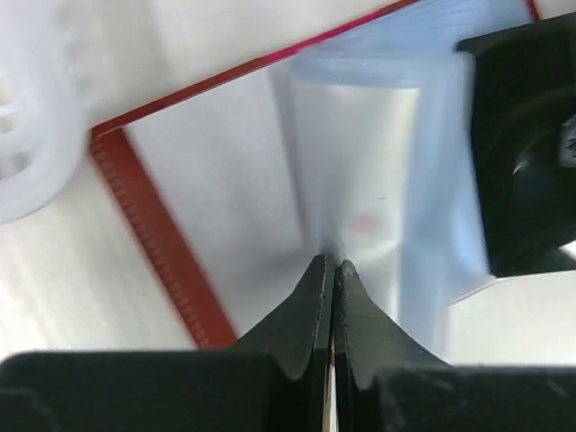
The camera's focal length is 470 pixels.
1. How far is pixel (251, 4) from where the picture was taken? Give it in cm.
about 14.8 cm
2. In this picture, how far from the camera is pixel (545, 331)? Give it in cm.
about 18.1 cm
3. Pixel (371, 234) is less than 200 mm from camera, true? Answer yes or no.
yes
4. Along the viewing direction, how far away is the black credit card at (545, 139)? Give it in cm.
about 15.0 cm
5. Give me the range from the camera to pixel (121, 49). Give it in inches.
about 5.6 in
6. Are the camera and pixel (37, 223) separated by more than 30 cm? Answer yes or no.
no
